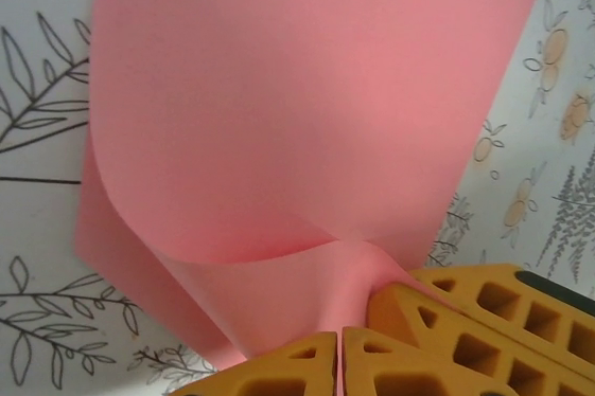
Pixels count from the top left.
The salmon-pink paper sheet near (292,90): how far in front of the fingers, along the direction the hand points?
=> 1.4 centimeters forward.
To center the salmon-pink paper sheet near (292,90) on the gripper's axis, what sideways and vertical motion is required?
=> 1.0 centimeters left, 5.5 centimeters up.
